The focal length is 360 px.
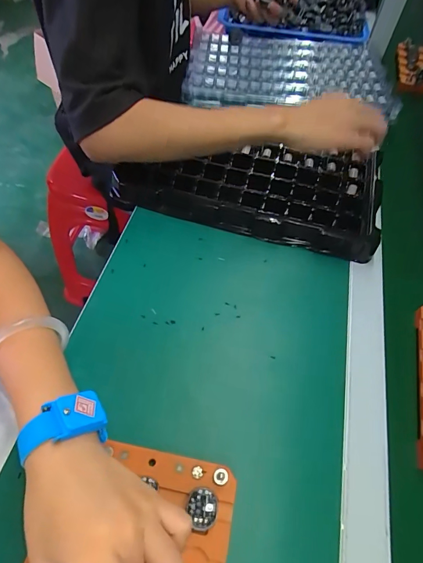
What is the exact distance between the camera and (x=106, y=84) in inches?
15.54

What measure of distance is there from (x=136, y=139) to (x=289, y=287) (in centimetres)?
25.8

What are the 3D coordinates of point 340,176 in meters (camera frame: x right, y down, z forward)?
(0.185, -0.152, 0.524)

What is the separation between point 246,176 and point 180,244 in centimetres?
14.2

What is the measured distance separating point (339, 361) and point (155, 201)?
30.8cm

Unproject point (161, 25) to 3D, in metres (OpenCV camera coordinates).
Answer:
(-0.074, -0.377, 0.534)

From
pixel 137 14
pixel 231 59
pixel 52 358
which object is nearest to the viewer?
pixel 52 358

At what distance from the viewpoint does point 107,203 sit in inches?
32.17

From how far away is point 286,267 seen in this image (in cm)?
45.7

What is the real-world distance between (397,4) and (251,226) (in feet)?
1.835

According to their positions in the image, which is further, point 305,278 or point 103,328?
point 305,278

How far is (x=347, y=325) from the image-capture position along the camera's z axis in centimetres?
39.9

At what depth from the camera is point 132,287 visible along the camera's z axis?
1.413 feet

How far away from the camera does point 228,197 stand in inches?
19.15

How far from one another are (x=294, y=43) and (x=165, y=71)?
290mm

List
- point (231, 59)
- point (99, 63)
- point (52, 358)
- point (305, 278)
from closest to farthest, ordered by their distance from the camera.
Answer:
point (52, 358) < point (99, 63) < point (305, 278) < point (231, 59)

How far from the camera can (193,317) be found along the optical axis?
41.3cm

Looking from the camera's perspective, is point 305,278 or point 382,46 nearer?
point 305,278

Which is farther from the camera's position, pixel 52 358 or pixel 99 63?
pixel 99 63

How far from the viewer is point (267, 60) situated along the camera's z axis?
0.680 m

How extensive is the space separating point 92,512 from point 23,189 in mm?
1495

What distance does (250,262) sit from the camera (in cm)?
45.8

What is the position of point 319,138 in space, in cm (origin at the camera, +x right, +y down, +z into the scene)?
(13.2, -17.5, 44.5)
